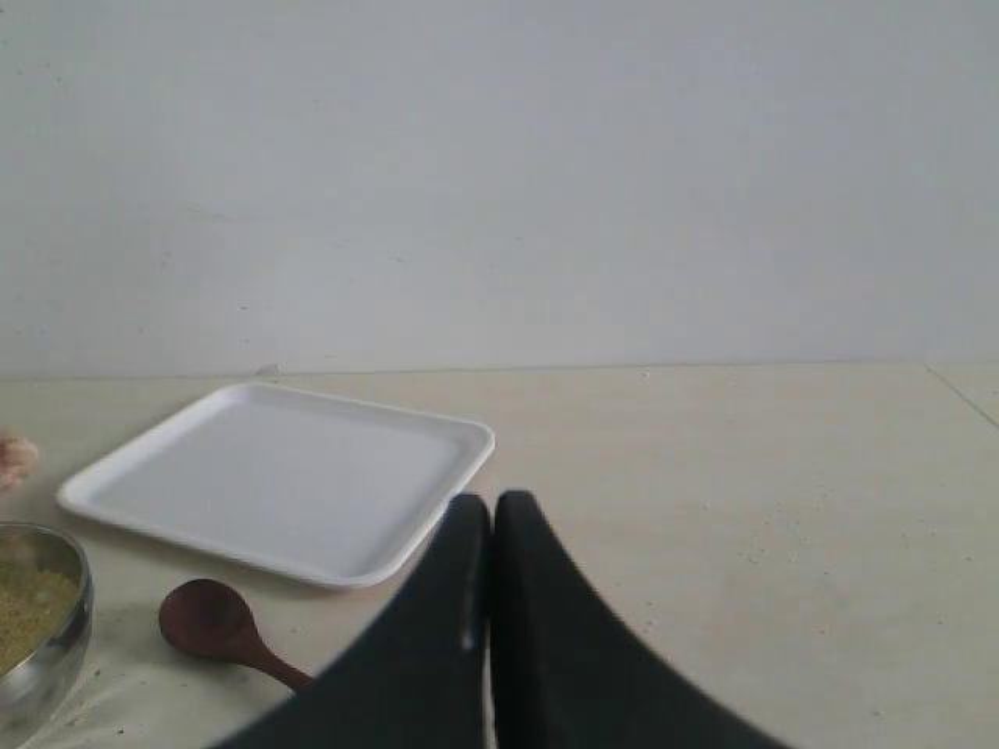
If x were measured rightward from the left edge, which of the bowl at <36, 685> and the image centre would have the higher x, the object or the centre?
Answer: the centre
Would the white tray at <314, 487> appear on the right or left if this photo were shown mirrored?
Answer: right
